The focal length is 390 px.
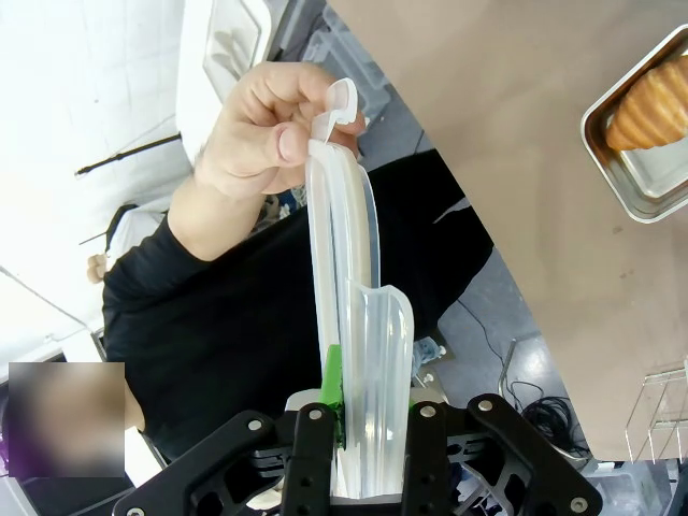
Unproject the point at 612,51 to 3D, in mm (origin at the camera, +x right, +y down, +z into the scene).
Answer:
(276, -214, 292)

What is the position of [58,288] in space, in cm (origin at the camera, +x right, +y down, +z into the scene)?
(-298.6, 31.5, 329.0)

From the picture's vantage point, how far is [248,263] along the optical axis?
0.610m

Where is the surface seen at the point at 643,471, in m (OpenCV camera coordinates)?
(1.418, 1.011, 1.244)

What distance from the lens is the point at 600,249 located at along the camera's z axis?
0.404 m

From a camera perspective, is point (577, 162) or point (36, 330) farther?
point (36, 330)

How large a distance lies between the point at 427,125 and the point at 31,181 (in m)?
2.749

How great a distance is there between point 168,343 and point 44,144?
227.7 cm

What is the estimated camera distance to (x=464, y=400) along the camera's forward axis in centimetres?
229.9

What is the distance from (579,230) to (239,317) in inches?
19.50

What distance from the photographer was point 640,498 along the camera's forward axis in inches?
48.38

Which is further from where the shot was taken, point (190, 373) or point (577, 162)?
point (190, 373)

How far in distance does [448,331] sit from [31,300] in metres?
4.038

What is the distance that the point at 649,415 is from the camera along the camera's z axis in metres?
0.398

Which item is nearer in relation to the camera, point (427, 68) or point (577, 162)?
point (577, 162)

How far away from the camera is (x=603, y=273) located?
0.410 metres

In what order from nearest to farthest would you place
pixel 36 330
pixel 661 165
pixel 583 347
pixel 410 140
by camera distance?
pixel 661 165 < pixel 583 347 < pixel 410 140 < pixel 36 330

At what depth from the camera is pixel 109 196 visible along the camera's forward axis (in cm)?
271.2

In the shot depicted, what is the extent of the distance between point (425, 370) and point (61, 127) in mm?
2861

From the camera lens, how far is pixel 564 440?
1681 millimetres

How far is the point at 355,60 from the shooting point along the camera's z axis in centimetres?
176.9

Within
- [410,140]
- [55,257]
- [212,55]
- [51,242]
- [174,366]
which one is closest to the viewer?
[174,366]

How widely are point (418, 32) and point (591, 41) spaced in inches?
9.98
